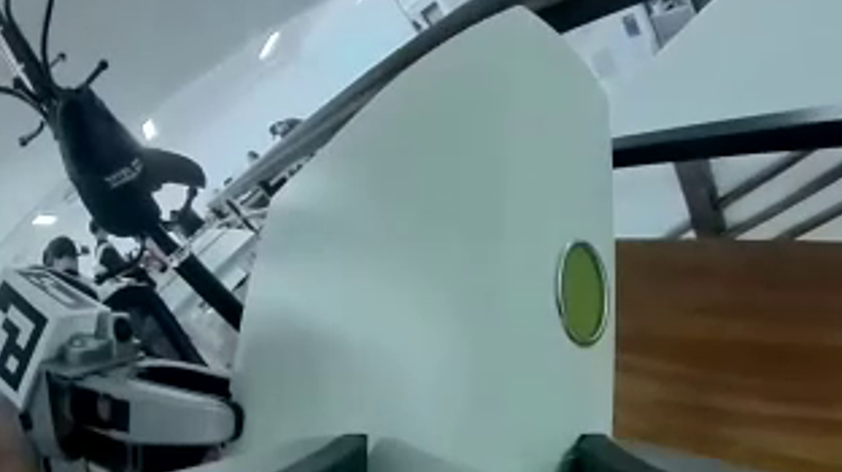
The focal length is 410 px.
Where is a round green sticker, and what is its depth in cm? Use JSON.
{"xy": [584, 295], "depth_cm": 9.8}
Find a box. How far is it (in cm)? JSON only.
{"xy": [425, 252], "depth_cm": 10.5}
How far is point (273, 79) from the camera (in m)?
4.551
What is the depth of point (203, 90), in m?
4.172
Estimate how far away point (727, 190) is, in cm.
187.6
